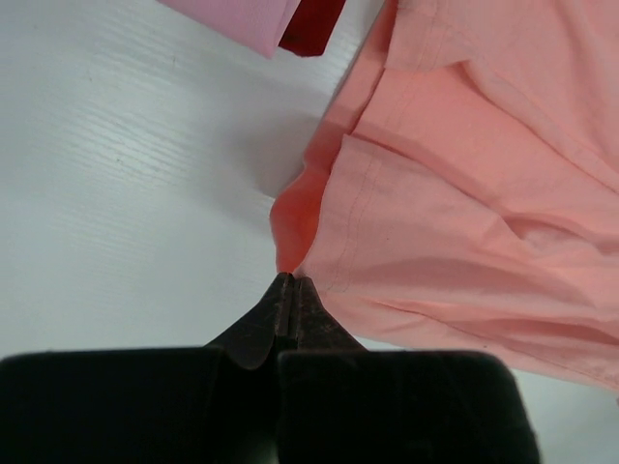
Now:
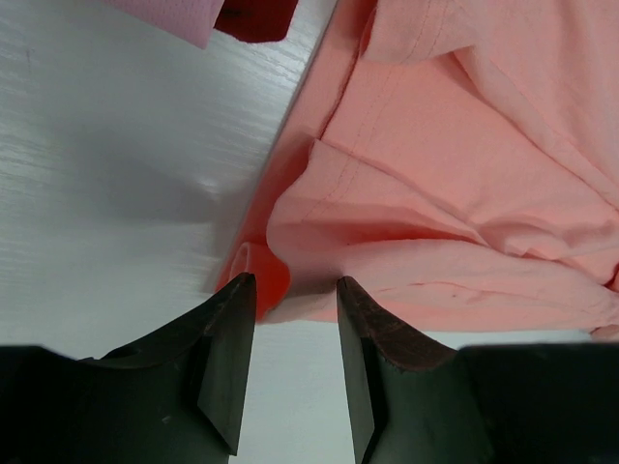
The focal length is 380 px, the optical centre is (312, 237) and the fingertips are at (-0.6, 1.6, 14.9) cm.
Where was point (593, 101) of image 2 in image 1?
[609, 115]
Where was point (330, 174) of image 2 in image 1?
[358, 158]
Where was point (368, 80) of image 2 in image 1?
[394, 83]
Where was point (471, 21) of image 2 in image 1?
[469, 42]
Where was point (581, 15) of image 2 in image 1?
[588, 39]
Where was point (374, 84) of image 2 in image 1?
[398, 87]
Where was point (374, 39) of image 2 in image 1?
[391, 53]
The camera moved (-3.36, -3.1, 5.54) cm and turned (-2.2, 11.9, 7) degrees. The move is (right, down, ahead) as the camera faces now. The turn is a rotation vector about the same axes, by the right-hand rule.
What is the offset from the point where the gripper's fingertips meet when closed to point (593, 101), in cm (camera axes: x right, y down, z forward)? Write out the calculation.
In image 1: (609, 115)
Lens distortion: small
Without the rotation = (609, 115) rotated by (2.2, -11.9, -7) degrees = (486, 87)
Shift in x = 486 - 593 = -107 px
Pixels from centre = 486 - 312 = 174 px
Depth = (focal length × move right - pixels from centre × move ahead) / shift = (380 × (-3.36) - 174 × 5.54) / (-107) = (-1276.8 - 963.96) / (-107) = -2240.76 / (-107) = 20.9 cm
Right of the camera ≈ 15.7 cm
Down from the camera ≈ -7.6 cm
From the fingertips = (right, down, depth) - fingertips = (15.7, -7.6, 20.9) - (-0.6, 1.6, 14.9) = (16.3, -9.2, 6.0) cm
Between the fingers? no
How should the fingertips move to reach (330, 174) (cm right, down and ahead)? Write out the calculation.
In image 1: (358, 158)
Lens distortion: small
Without the rotation = (358, 158) rotated by (2.2, -11.9, -7) degrees = (268, 142)
Shift in x = 268 - 330 = -62 px
Pixels from centre = 268 - 312 = -44 px
Depth = (focal length × move right - pixels from centre × move ahead) / shift = (380 × (-3.36) - (-44) × 5.54) / (-62) = (-1276.8 - (-243.76)) / (-62) = -1033.04 / (-62) = 16.7 cm
Right of the camera = (x - centre x) × depth / focal length = (330 - 312) × 16.7 / 380 = 0.8 cm
Down from the camera = (y - centre y) × depth / focal length = (174 - 237) × 16.7 / 380 = -2.8 cm
From the fingertips = (right, down, depth) - fingertips = (0.8, -2.8, 16.7) - (-0.6, 1.6, 14.9) = (1.4, -4.4, 1.8) cm
Between the fingers? no
